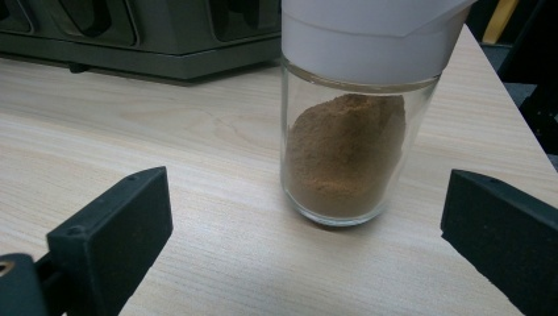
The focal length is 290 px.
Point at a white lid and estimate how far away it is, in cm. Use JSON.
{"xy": [370, 42], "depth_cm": 8.4}
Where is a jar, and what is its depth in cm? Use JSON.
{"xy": [352, 121], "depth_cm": 10.1}
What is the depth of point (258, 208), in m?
0.149
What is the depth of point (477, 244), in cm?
7.8
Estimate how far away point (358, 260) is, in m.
0.127
